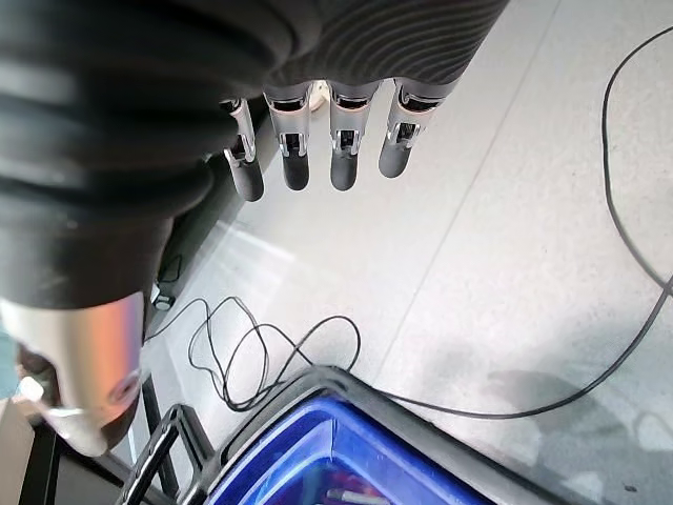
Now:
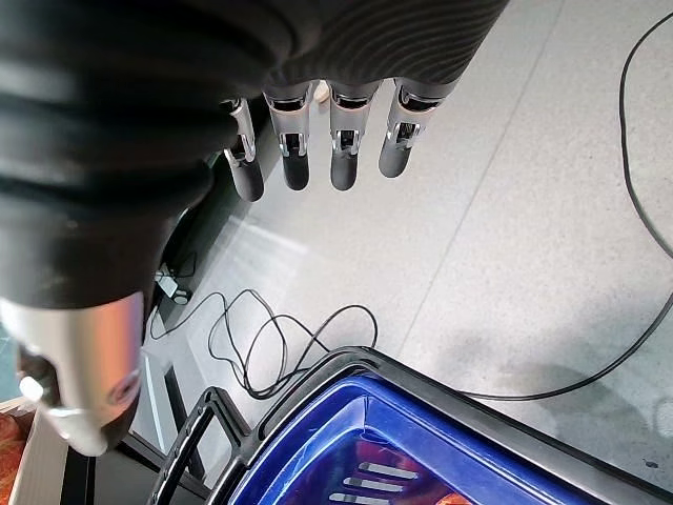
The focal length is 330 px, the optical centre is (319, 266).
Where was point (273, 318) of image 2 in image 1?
[256, 327]
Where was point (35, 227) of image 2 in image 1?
on the gripper
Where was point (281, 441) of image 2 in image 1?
[244, 466]
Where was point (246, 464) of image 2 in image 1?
[207, 491]
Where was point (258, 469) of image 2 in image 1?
[220, 496]
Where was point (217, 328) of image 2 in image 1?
[198, 336]
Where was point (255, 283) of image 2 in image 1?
[239, 290]
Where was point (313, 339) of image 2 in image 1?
[296, 350]
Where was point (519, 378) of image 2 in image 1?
[500, 395]
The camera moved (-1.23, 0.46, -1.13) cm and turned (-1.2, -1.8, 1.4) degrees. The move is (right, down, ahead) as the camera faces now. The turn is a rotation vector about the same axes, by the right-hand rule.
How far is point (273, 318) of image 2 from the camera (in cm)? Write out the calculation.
Match in image 1: (256, 327)
Lens distortion: small
Without the rotation = (256, 327) rotated by (1.2, 1.8, -1.4) degrees = (268, 321)
Disparity in x = 268 - 273 = -5 px, too small to triangulate
Depth ≈ 96.0 cm
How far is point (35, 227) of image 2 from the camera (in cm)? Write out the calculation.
Match in image 1: it moves with the camera, so can't triangulate
Depth ≈ 4.6 cm
